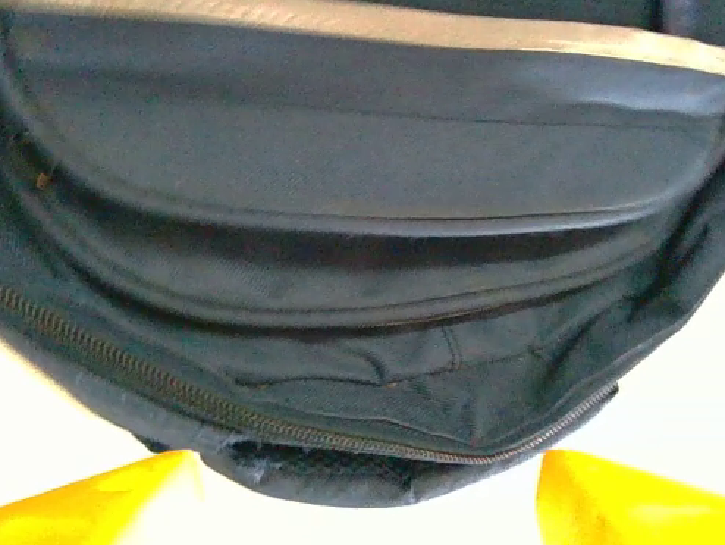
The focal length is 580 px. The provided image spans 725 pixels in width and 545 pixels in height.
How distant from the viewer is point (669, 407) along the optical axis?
32.2cm

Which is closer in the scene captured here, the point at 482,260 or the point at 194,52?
the point at 194,52

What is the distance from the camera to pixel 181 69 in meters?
0.141

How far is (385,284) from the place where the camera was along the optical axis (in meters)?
0.183

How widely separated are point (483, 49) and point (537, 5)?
24 mm

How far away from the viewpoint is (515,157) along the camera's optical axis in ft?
0.594

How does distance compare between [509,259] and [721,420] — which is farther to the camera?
[721,420]

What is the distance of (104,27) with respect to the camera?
134 mm

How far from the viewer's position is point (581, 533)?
0.076 m

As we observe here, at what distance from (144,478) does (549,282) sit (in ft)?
0.523

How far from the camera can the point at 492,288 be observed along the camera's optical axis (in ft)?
0.649

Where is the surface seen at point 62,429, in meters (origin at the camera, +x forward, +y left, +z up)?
(0.194, 0.102, -0.053)

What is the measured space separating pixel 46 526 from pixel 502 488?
0.800 ft

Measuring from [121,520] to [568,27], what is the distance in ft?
0.579

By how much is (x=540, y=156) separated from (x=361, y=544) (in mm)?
177

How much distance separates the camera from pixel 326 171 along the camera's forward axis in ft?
0.526

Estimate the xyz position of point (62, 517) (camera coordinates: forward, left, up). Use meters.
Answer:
(0.071, 0.037, -0.031)

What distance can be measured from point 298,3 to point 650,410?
28.3 centimetres

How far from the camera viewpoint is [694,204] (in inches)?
8.58

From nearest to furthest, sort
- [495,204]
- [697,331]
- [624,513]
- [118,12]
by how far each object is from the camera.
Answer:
[624,513], [118,12], [495,204], [697,331]

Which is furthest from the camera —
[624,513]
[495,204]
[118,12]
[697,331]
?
[697,331]

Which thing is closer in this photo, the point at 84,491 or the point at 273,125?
the point at 84,491

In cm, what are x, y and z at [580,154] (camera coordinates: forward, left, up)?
(19.0, -7.2, 3.9)
